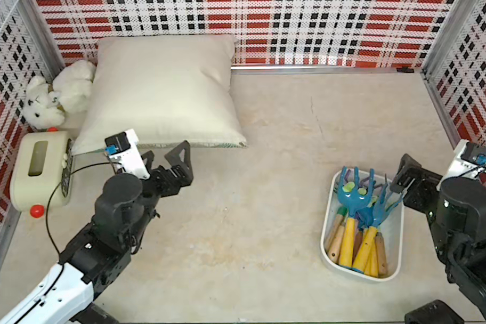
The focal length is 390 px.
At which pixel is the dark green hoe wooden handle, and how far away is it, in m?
(383, 269), 0.828 m
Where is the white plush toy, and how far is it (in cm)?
(47, 104), 105.0 cm
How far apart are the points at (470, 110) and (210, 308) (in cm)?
86.6
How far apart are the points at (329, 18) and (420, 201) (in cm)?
66.4
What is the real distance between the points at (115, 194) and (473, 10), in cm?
104.2
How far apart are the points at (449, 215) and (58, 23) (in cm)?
109.3
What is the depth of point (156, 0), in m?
1.10
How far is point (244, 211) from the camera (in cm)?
94.2
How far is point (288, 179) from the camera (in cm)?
100.3
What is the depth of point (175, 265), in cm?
86.6
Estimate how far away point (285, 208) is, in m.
0.94
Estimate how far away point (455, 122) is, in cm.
114.9
